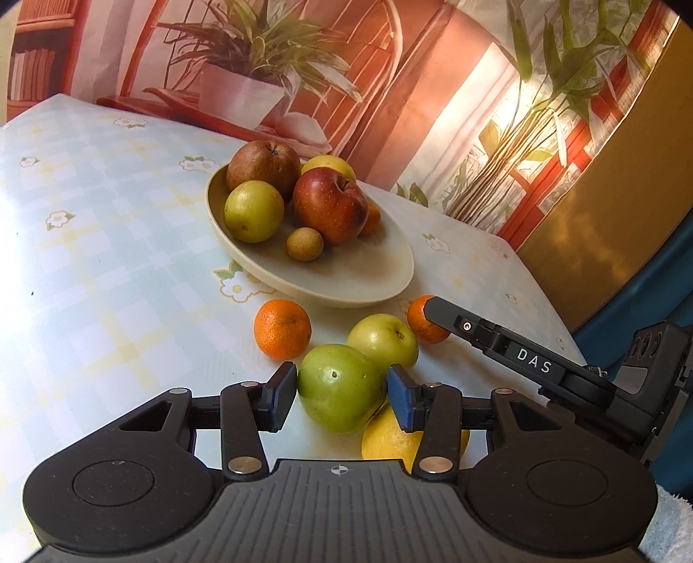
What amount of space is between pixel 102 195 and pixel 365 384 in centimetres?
25.0

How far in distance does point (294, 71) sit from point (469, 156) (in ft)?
1.164

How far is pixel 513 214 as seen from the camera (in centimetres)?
64.4

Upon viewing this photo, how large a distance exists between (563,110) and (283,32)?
54.2 cm

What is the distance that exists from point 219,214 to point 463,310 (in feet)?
0.612

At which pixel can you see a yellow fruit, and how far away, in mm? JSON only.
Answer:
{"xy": [390, 437], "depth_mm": 137}

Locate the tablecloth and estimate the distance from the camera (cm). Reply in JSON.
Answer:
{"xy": [86, 243], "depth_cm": 17.5}

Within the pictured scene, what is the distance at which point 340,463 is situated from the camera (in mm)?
61

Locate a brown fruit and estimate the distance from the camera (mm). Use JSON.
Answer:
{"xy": [263, 167], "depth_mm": 241}

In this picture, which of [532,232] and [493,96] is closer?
[493,96]

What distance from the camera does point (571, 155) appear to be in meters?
0.531

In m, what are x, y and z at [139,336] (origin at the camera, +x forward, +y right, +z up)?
(0.159, -0.114, -0.025)

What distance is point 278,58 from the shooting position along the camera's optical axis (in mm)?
381

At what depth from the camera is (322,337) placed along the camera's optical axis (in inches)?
8.75

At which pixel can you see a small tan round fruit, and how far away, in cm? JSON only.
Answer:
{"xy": [305, 243], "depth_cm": 24.2}

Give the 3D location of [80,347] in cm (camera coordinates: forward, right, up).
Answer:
(13.4, -14.2, -3.0)

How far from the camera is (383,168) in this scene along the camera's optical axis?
0.561 meters

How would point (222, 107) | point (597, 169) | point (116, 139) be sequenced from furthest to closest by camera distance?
point (597, 169) → point (222, 107) → point (116, 139)

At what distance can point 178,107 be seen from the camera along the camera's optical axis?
416mm

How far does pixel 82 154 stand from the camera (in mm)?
224

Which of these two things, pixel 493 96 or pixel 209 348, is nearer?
pixel 209 348

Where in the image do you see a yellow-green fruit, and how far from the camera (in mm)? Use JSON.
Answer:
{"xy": [254, 211], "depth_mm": 217}

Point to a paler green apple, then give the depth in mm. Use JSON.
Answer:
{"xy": [383, 340], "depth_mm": 188}
